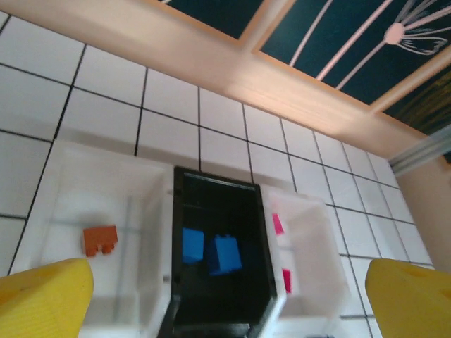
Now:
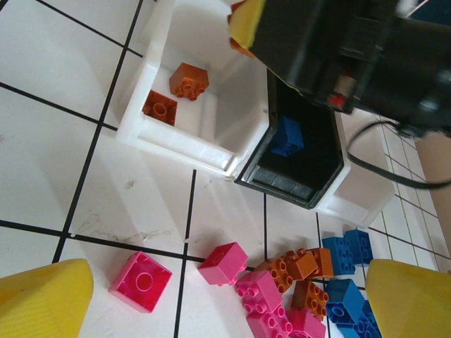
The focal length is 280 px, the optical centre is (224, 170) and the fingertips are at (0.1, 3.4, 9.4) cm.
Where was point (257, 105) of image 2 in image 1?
[159, 272]
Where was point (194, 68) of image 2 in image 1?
[95, 233]
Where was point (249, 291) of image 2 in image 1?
out of view
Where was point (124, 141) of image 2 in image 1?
out of view
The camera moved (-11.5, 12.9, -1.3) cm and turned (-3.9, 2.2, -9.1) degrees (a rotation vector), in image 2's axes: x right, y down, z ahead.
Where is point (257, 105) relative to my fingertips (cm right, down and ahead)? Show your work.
Match in image 1: (159, 272)
Lens distortion: small
Corrected for the turn = (159, 272) rotated by (3.9, -2.2, 9.1) degrees = (135, 240)
Shift in y = 240 - 105 = 135 px
Pixels from centre = 240 - 170 = 70 px
Depth = (focal length * move down - pixels from centre * move ahead) / shift = (280 * 12.9 - 70 * (-1.3)) / 135 = (3612 - (-91)) / 135 = 3703 / 135 = 27.4 cm
Right of the camera = (x - centre x) * depth / focal length = (257 - 224) * 27.4 / 280 = 3.2 cm
Down from the camera = (y - centre y) * depth / focal length = (105 - 170) * 27.4 / 280 = -6.4 cm
Offset = (right, down, depth) - fingertips = (3.2, -6.4, 27.4) - (0.1, 3.4, 9.4) = (3.1, -9.8, 18.0) cm
If I closed now, would that point be between the fingertips? no
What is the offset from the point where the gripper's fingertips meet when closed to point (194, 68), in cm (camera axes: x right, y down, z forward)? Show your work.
Match in image 1: (95, 233)
Lens distortion: small
Corrected for the turn = (95, 233) rotated by (3.9, -2.2, 9.1) degrees = (76, 192)
Shift in y = 192 - 68 = 124 px
Pixels from centre = 192 - 170 = 22 px
Depth = (focal length * move down - pixels from centre * move ahead) / shift = (280 * 12.9 - 22 * (-1.3)) / 124 = (3612 - (-28.6)) / 124 = 3640.6 / 124 = 29.4 cm
Right of the camera = (x - centre x) * depth / focal length = (194 - 224) * 29.4 / 280 = -3.1 cm
Down from the camera = (y - centre y) * depth / focal length = (68 - 170) * 29.4 / 280 = -10.7 cm
Offset = (right, down, depth) - fingertips = (-3.1, -10.7, 29.4) - (0.1, 3.4, 9.4) = (-3.2, -14.1, 20.0) cm
If I closed now, would that point be between the fingertips? no
